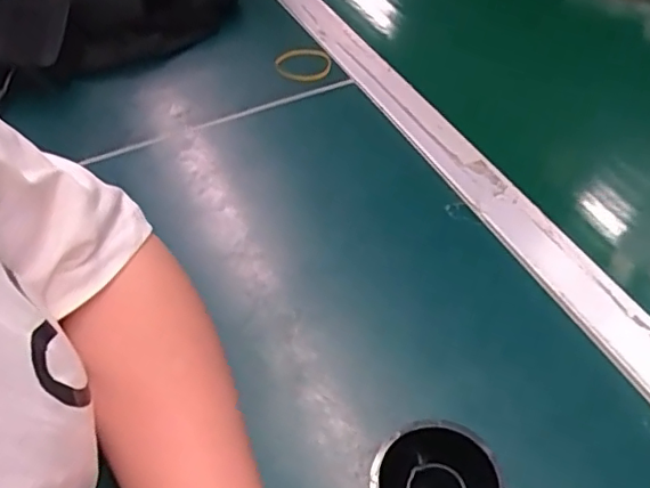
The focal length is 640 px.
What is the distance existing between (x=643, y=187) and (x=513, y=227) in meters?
0.816

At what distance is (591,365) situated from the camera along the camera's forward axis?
0.382m

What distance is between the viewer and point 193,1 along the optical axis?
2.201 ft

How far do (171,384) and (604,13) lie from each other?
878 mm

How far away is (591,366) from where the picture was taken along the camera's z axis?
0.382m

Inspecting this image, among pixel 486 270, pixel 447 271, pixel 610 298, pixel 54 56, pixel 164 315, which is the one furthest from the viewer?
pixel 54 56

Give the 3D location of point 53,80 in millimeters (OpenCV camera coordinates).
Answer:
(-256, -154, 604)

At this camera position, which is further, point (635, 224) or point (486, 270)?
point (635, 224)

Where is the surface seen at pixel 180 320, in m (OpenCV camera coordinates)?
(-0.078, 0.042, 0.346)

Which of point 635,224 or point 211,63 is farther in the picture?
point 635,224

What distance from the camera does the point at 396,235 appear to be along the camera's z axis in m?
0.573

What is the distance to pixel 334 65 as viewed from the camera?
618 millimetres

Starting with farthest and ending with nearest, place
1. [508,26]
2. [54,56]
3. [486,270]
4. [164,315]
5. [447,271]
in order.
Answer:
[508,26], [54,56], [447,271], [486,270], [164,315]

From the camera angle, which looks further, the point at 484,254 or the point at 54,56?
the point at 54,56

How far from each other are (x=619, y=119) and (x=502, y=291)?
785 mm

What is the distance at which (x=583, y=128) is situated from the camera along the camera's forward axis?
46.50 inches

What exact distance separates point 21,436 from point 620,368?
315mm

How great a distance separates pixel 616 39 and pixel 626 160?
9.87 inches

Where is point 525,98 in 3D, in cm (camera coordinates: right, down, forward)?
(38.2, -27.8, 122.5)

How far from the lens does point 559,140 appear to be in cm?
124.8

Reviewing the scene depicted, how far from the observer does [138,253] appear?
35.3 cm

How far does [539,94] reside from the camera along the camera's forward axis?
119.4 cm

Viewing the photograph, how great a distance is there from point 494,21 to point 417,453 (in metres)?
1.003
